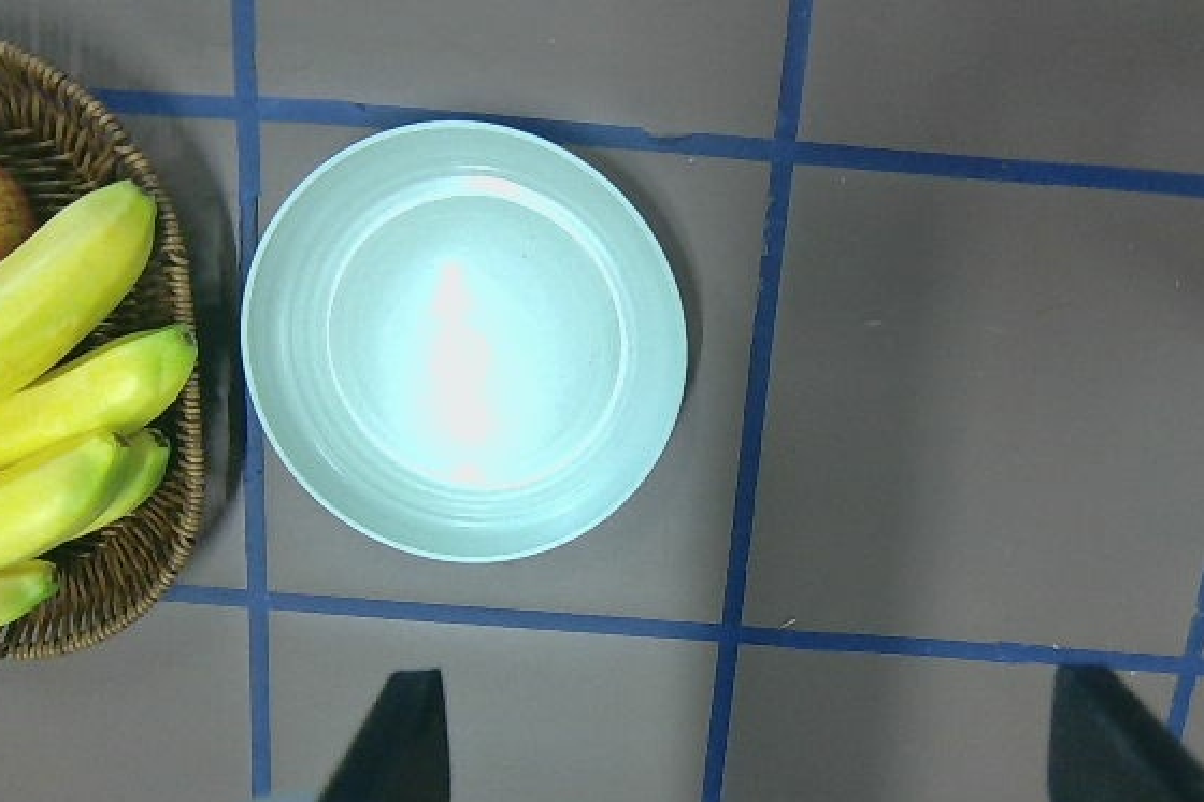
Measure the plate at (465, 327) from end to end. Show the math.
Actual span ≈ 19.6 cm
Endpoints: (241, 340), (684, 340)
Apparent span = 684 - 241 = 443 px
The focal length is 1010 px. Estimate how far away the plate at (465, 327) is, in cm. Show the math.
Distance from the camera = focal length × actual span / apparent span = 1010 × 19.6 / 443 = 44.7 cm
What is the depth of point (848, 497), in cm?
49.3
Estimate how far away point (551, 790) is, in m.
0.536
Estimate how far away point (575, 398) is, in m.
0.469
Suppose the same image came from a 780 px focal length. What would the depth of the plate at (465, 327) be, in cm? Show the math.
Distance from the camera = focal length × actual span / apparent span = 780 × 19.6 / 443 = 34.5 cm
